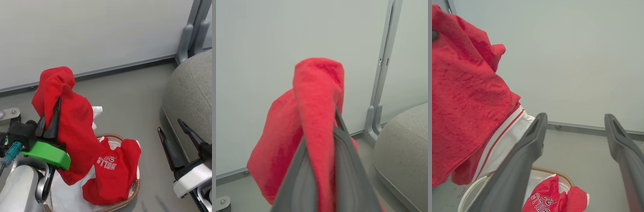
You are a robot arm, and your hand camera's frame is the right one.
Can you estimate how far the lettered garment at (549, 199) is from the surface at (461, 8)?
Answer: About 778 millimetres.
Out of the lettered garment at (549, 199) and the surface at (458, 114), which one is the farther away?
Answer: It's the lettered garment at (549, 199).
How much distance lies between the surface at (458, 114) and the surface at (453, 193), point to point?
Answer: They're about 582 millimetres apart.
